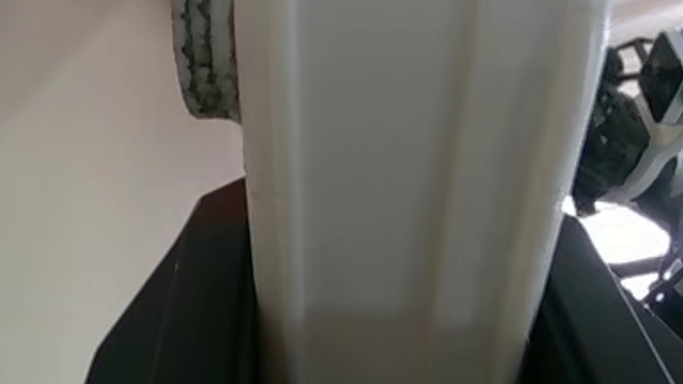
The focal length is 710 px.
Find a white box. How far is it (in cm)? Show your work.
Position in the image: (416, 161)
Edge pixels: (247, 166), (573, 175)
Size in the image = √((573 - 247)² + (175 - 166)²) = 326 px
True size ≈ 2.6 cm
Depth = focal length × true size / size in the image = 710 × 2.6 / 326 = 5.7 cm
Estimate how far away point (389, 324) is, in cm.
6.0
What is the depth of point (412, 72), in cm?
5.5
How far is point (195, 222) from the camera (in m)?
0.073
